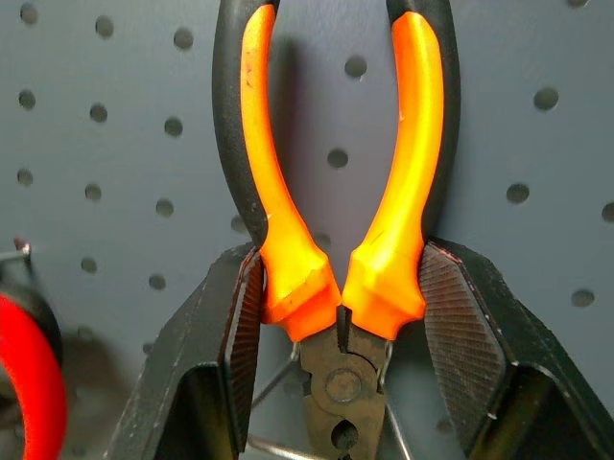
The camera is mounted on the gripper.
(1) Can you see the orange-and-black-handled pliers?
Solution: yes
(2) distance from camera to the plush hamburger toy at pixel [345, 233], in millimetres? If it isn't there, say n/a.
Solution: n/a
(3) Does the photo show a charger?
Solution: no
